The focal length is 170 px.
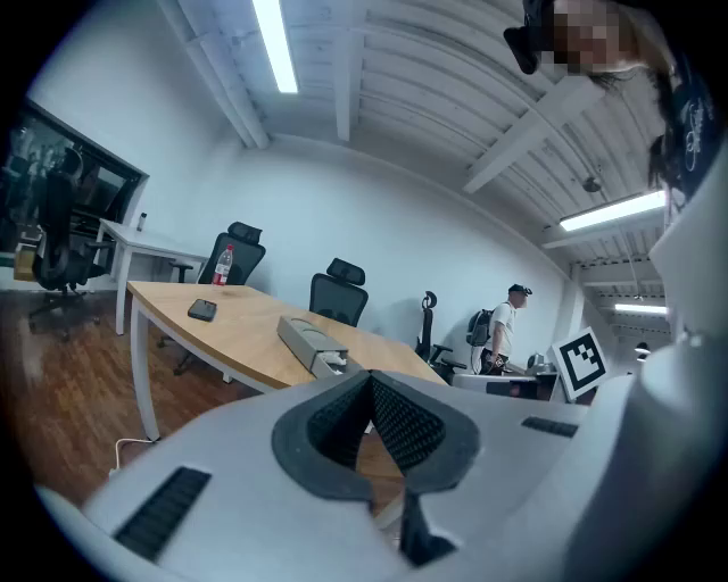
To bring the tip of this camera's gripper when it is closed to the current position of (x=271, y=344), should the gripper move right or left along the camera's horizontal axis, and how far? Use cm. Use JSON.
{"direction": "left", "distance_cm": 28.8}

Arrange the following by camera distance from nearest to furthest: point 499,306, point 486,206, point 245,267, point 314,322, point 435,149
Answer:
1. point 314,322
2. point 245,267
3. point 499,306
4. point 435,149
5. point 486,206

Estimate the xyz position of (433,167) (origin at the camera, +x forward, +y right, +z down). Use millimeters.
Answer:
(1921, 907, -1624)

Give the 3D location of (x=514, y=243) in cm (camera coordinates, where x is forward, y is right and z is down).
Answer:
(214.8, 233.1, -71.1)

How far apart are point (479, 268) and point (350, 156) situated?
2283mm

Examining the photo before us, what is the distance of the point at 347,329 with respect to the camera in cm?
102.9

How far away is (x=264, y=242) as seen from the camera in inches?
71.59

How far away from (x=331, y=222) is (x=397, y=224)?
784 mm

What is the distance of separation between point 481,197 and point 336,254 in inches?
86.29

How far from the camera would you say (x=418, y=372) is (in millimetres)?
673

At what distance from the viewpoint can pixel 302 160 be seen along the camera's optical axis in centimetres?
185.2

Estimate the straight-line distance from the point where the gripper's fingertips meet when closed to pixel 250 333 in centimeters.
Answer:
52.0

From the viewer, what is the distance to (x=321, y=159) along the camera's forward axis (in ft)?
6.153

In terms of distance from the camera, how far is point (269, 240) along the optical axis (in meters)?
1.826

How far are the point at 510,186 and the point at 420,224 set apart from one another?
1513 millimetres

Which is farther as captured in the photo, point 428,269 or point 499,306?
point 428,269

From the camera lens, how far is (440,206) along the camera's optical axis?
2019mm

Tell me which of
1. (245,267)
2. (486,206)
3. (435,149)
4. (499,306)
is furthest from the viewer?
(486,206)

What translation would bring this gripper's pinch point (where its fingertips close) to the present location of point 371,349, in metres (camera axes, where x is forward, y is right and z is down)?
(0.688, 0.019, 0.238)

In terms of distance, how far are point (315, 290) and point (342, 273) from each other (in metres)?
0.297

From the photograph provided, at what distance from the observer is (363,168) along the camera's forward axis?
6.310ft

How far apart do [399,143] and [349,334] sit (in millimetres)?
2458

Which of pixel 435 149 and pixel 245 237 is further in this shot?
pixel 435 149

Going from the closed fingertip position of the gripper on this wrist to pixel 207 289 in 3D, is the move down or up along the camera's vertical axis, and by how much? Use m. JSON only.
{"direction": "up", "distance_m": 0.052}

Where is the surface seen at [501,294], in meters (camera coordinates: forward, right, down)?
(2.126, 1.970, 0.086)

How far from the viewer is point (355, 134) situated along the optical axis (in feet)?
5.948

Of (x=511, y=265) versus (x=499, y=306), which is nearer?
(x=499, y=306)
